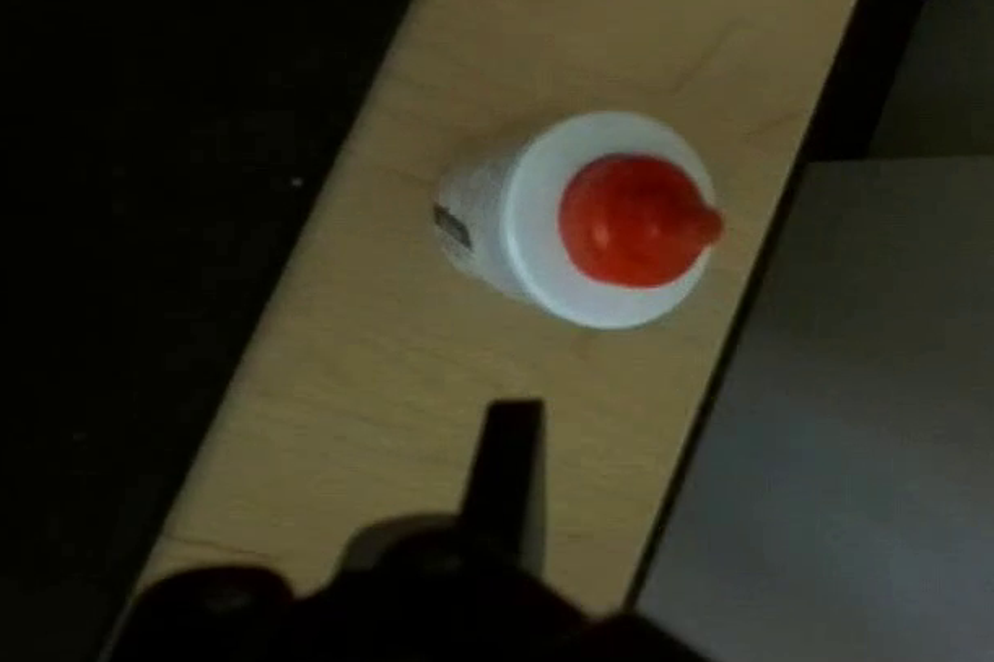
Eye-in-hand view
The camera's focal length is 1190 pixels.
Input: Planning a pinch grasp: is the red pointed cap narrower than the 4 centimeters finger gap? Return JSON.
Output: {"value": true}
